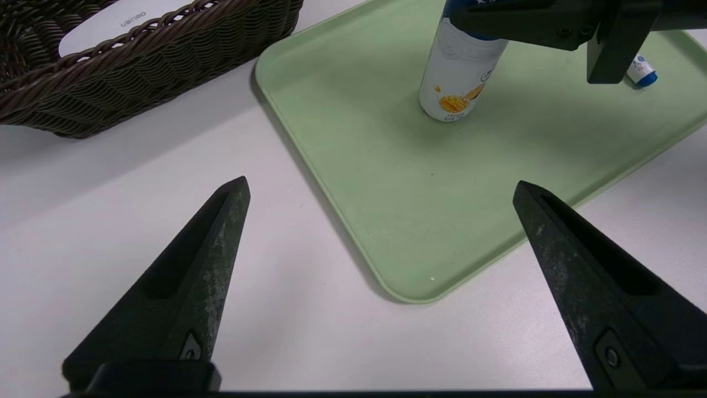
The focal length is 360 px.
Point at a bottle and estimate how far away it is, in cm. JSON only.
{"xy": [455, 83], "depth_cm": 26.0}
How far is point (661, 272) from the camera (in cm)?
28.2
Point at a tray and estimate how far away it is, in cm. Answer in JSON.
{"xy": [386, 166], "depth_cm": 30.8}
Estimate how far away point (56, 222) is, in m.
0.294
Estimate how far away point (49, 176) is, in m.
0.306
